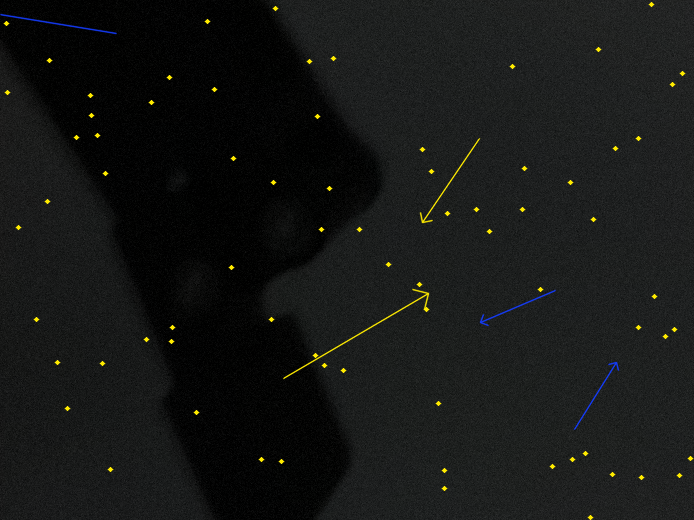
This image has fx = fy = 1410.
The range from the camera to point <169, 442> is 0.26 metres.
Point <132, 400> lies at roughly 0.27 metres from the camera.
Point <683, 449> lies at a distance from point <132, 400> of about 0.10 metres.
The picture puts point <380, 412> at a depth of 0.26 metres.
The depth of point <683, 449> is 0.25 metres.
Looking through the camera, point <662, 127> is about 0.28 metres away.
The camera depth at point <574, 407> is 0.26 metres.
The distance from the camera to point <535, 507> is 0.25 metres.
